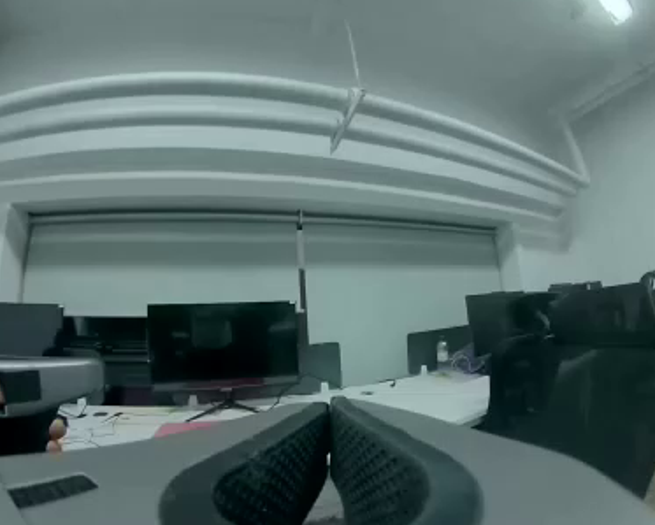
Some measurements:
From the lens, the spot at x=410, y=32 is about 1689 mm away.
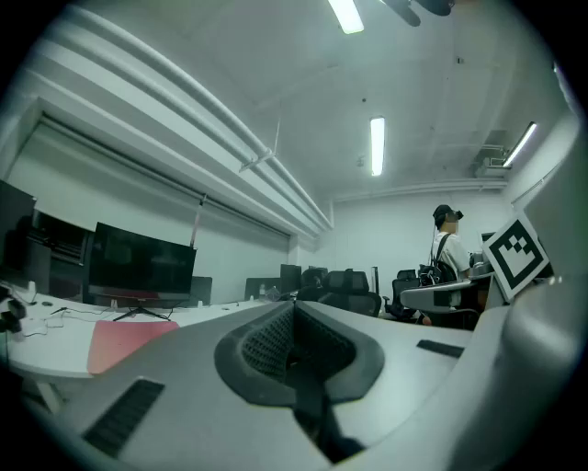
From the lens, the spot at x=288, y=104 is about 1535 mm away.
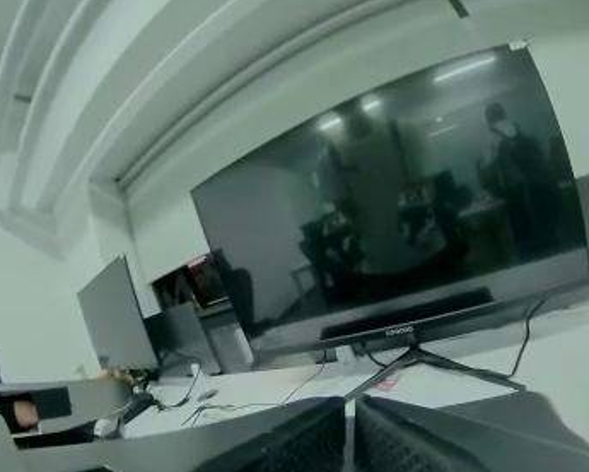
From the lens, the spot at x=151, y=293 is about 1430 mm away.
